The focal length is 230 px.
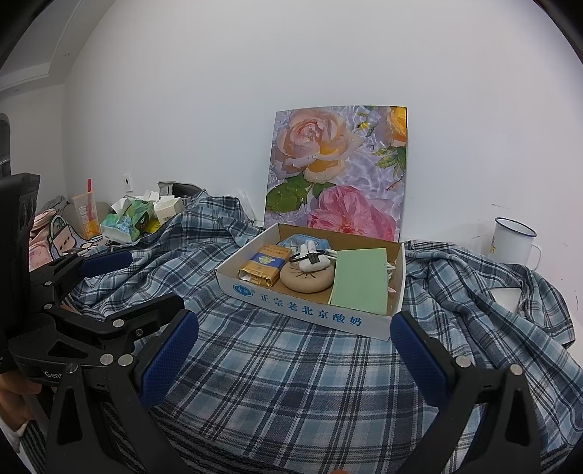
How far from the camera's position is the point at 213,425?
13.4 centimetres

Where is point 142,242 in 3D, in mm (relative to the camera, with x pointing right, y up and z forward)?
(-338, -8, 440)

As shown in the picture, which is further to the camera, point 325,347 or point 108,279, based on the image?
point 108,279

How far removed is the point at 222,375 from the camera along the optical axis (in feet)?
0.619

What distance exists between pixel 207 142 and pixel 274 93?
0.872ft

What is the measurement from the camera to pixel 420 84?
1.176ft

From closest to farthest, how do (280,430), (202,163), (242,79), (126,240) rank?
(280,430), (126,240), (242,79), (202,163)

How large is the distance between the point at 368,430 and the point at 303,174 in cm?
45.2

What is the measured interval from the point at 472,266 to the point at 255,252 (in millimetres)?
385

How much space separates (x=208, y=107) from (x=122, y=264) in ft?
1.959

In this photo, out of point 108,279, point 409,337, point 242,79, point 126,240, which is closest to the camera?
point 409,337

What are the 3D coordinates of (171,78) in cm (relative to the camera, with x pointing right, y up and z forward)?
(-44.1, 59.0, 60.4)

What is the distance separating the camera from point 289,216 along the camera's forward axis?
49.5cm

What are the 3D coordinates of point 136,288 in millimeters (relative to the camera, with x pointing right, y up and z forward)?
(-269, -86, 321)

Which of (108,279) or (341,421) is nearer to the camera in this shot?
(341,421)

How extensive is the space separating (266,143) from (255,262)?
35.0 centimetres

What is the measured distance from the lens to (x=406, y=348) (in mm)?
86

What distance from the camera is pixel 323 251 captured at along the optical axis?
355 millimetres

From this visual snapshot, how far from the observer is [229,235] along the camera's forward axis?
1.663ft

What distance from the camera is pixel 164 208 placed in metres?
0.510

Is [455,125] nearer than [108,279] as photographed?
No

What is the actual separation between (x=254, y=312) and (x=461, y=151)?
518 millimetres

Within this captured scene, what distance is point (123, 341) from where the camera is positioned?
0.080 m
